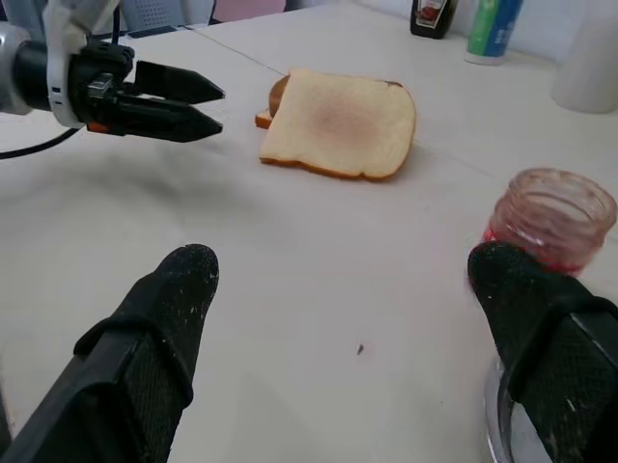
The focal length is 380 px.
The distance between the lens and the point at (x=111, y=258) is 26 centimeters.
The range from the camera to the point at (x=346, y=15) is 77 centimeters.
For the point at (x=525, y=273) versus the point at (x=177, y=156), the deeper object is the point at (x=177, y=156).
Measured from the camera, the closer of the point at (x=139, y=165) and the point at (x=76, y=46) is the point at (x=76, y=46).
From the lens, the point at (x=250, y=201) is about 32 centimeters away.
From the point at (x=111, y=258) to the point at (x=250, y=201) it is 11 centimeters.
